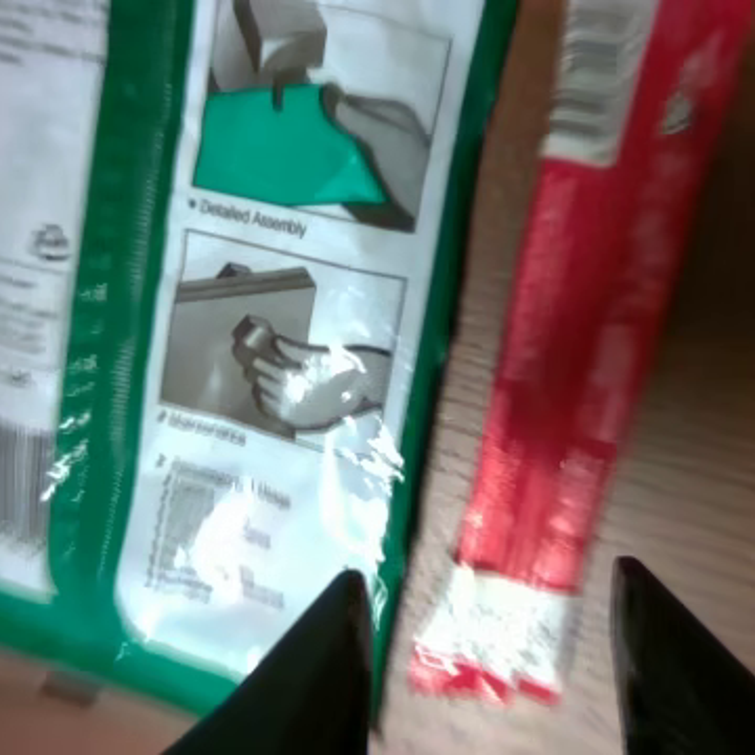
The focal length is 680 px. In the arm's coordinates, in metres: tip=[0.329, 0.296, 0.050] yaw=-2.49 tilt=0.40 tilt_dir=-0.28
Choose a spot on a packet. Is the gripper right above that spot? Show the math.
Packet: pixel (646, 66)
Going straight down, the gripper lands at: (537, 513)
Error right in the image ≈ 0.020 m
Error up in the image ≈ 0.089 m
Image right, in the arm's axes = (cos(yaw), sin(yaw)) = (cos(-2.49), sin(-2.49)) = (-0.795, -0.606)
Image up, in the arm's axes = (-sin(yaw), cos(yaw)) = (0.606, -0.795)
Move = error right · image right + error up · image up = 0.020 · (-0.795, -0.606) + 0.089 · (0.606, -0.795) = (0.038, -0.083) m
Goal = tip + move = (0.329, 0.296) + (0.038, -0.083) = (0.367, 0.213) m
Length of the move = √(0.038² + (-0.083)²) = 0.091 m
Lined up (within 0.02 m)? 0.091 ≥ 0.02, so no
